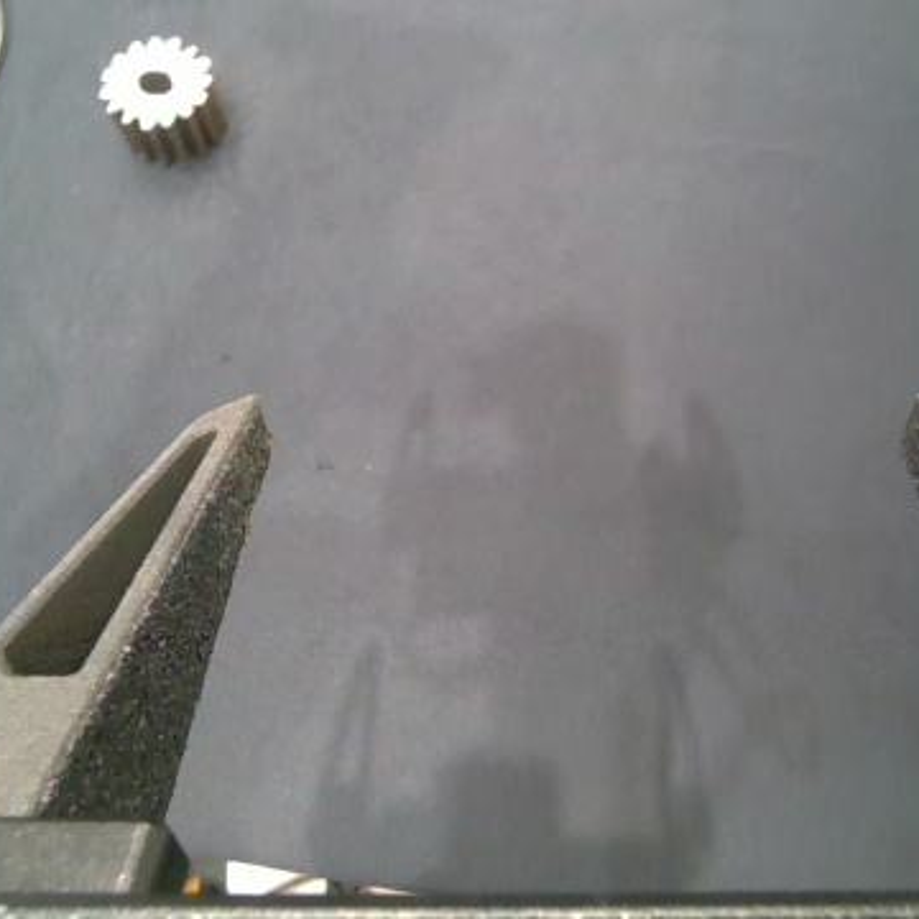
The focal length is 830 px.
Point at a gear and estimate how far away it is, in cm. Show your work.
Pixel: (159, 98)
Opposite edges: (112, 112), (213, 88)
Span in the image = √((213 - 112)² + (112 - 88)²) = 104 px
Physical span ≈ 4.0 cm
Distance = focal length × physical span / span in the image = 830 × 4.0 / 104 = 31.9 cm
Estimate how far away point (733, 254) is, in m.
0.341
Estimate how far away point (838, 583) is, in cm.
30.3
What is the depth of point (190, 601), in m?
0.097
